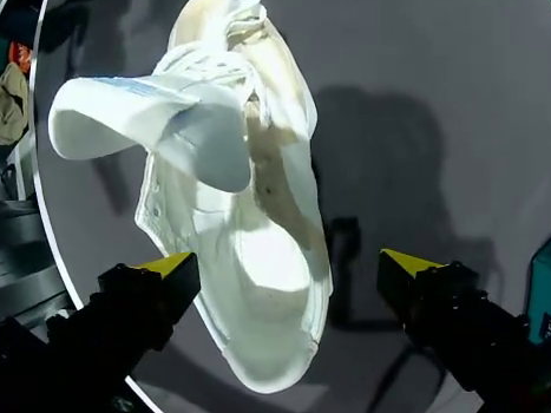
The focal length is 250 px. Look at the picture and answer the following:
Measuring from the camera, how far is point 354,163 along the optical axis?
7.95 inches

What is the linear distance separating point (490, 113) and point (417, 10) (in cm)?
13.6

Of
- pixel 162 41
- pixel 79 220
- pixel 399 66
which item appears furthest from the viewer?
pixel 79 220

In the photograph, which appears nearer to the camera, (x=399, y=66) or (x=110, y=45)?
(x=399, y=66)

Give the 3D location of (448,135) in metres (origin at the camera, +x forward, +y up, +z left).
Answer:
(0.187, 0.061, -0.163)

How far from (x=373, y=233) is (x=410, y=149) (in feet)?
0.267

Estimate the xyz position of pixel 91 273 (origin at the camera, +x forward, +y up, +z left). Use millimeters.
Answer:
(259, -100, 243)

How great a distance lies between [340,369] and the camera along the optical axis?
23.7cm

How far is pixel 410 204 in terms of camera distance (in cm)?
20.2

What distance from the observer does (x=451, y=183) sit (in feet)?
0.636

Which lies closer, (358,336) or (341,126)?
(341,126)

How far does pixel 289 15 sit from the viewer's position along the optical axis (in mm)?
186

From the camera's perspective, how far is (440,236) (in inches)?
7.98

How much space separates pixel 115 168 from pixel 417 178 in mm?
303

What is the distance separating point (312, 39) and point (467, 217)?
0.232 metres

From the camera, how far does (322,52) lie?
0.189 meters

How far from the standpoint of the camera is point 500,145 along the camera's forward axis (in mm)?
180
